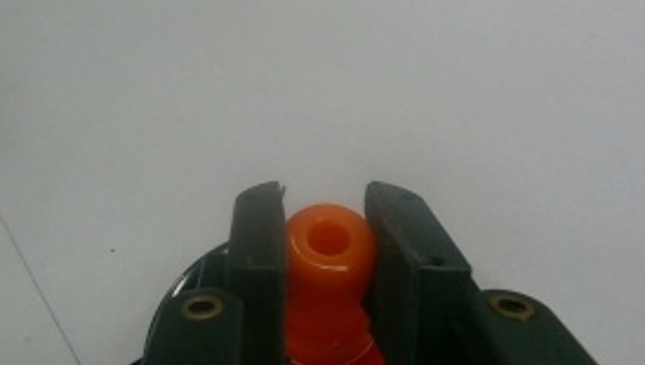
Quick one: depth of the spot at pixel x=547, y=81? About 21 cm
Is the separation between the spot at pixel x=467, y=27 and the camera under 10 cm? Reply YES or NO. NO
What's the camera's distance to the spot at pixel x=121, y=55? About 22 cm
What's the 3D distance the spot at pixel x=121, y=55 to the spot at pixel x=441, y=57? About 14 cm
